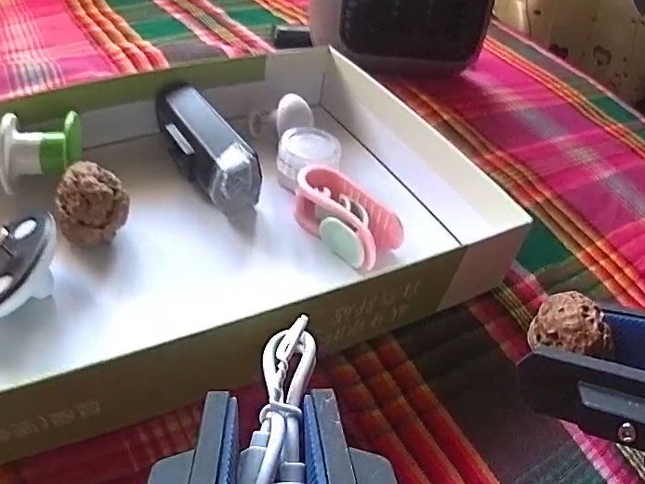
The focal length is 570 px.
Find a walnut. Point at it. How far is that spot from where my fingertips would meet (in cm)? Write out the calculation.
Where the fingertips would meet: at (265, 411), depth ≈ 13.1 cm
Walnut: at (93, 202), depth ≈ 19.4 cm
Ahead = object depth - fingertip depth = 19.4 - 13.1 = 6.3 cm
Right of the fingertips ≈ -6.0 cm
Down from the fingertips ≈ -5.6 cm
Distance = √(ahead² + right² + down²) = √(6.3² + (-6.0)² + (-5.6)²) = 10.3 cm
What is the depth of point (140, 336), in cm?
18.5
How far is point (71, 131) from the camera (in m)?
0.215
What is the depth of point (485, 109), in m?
0.331
